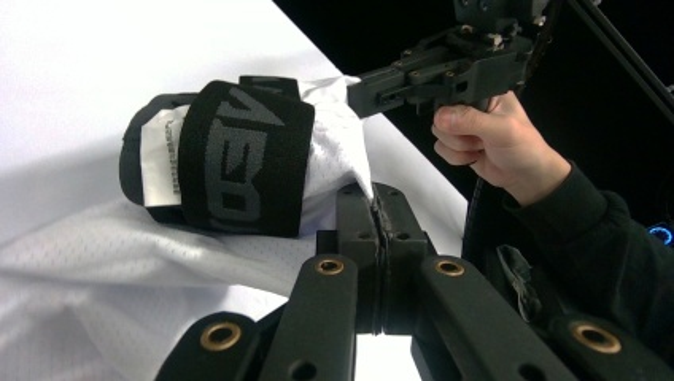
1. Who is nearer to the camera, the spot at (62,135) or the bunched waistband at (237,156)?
bunched waistband at (237,156)
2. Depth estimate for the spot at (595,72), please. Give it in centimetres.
88.5
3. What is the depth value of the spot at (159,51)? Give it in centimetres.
23.8
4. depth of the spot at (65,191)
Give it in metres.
0.146
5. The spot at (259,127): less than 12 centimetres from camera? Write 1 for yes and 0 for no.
1
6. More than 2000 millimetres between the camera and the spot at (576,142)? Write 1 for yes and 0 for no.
0
